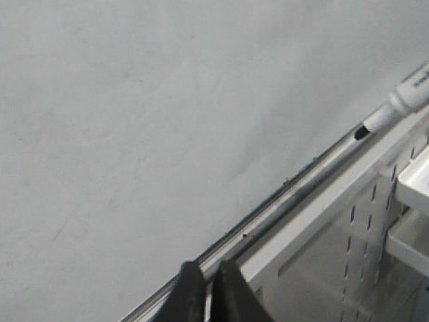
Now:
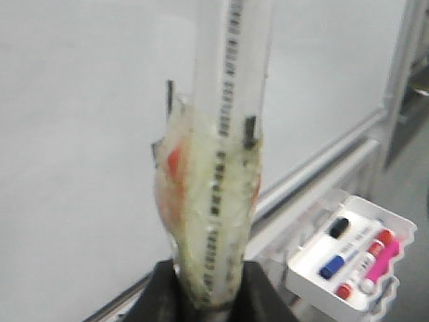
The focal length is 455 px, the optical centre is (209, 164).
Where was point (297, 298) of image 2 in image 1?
[408, 208]
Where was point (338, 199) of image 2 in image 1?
out of view
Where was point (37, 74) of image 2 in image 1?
[170, 65]
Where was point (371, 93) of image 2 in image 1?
out of view
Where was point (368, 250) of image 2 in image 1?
out of view
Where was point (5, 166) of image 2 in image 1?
[156, 136]
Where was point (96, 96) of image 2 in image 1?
[213, 69]
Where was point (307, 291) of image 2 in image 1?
[417, 202]
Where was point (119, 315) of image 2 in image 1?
[245, 233]
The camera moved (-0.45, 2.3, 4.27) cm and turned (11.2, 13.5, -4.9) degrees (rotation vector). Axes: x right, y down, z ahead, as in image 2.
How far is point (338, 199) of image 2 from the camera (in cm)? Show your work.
Match in image 1: out of view, so can't triangulate
Depth by eye ≈ 59.3 cm
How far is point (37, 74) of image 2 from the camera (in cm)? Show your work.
Match in image 1: (170, 65)
Lens distortion: small
Without the rotation = (170, 65) rotated by (-11.2, -13.5, 4.9) degrees = (65, 146)
Parallax in y = 146 − 74 = 72 px
Pixels from centre = 146 − 164 = -18 px
Depth = (focal length × move down − pixels from centre × move ahead) / parallax = (455 × 2.3 − (-18) × 4.27) / 72 = (1046.5 − (-76.86)) / 72 = 1123.36 / 72 = 15.6 cm
